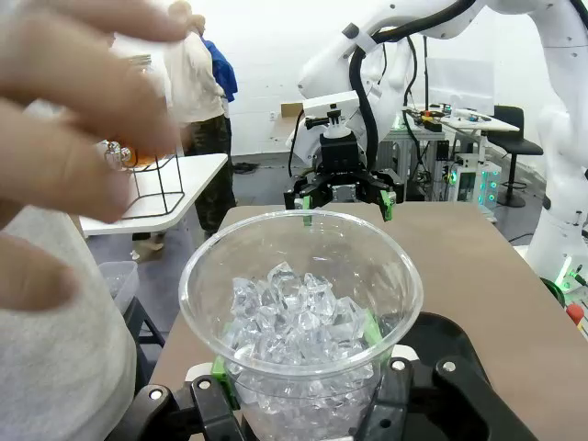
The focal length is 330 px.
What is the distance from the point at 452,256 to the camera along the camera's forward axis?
0.54 m

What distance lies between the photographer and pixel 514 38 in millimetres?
2559

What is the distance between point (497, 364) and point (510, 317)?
0.320 ft

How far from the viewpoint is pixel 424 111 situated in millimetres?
2270

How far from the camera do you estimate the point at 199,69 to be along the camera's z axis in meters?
1.75

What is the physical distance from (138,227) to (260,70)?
3.40m

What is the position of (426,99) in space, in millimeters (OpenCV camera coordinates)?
(970, -955, 2241)

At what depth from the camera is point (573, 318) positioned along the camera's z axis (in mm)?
396

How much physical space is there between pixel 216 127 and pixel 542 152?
259.6 centimetres

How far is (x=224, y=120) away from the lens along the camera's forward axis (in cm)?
205.3

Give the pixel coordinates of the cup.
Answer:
[303, 312]

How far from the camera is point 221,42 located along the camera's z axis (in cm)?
337.1

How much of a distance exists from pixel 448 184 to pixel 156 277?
7.227 ft

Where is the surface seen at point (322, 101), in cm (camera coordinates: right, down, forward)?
(3.3, -16.8, 42.4)

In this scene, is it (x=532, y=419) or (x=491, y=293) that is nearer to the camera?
(x=532, y=419)

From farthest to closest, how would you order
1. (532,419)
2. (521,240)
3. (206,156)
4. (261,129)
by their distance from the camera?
(261,129) > (521,240) > (206,156) > (532,419)

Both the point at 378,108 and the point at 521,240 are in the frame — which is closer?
the point at 378,108

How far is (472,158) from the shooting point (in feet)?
7.22
